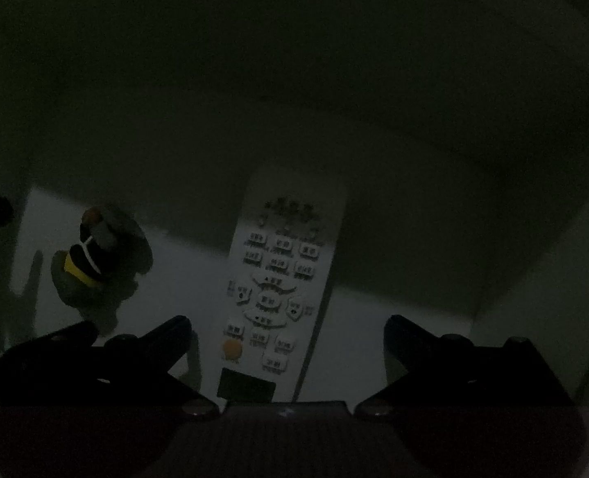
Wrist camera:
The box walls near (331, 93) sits 14.7 cm from the camera.
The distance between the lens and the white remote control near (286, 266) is 14.4 cm.
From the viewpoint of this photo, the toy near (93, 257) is 14.4 cm away.
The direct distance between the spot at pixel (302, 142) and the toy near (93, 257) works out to 13.4 cm.
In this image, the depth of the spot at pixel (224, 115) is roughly 17.1 cm.
